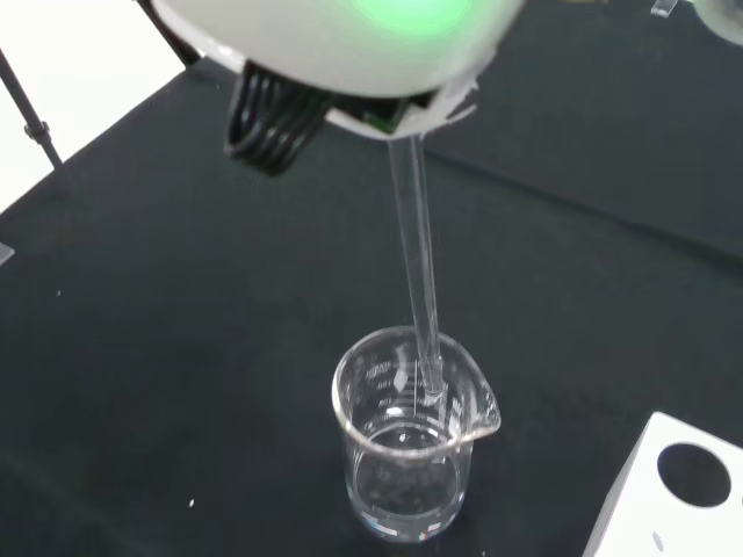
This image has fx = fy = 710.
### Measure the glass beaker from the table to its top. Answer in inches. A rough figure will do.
Its top is 4 inches up.

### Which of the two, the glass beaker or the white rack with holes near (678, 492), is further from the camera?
The glass beaker, it's more distant.

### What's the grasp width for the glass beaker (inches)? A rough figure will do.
My estimate is 3 inches.

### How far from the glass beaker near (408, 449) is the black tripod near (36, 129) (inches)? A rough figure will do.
Around 40 inches.

